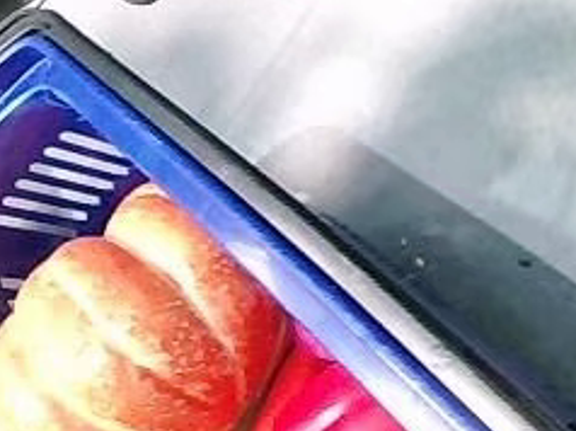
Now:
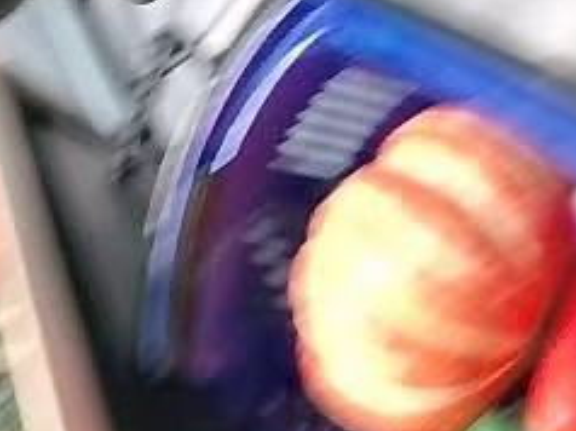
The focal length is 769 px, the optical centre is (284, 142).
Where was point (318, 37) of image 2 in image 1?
[39, 91]
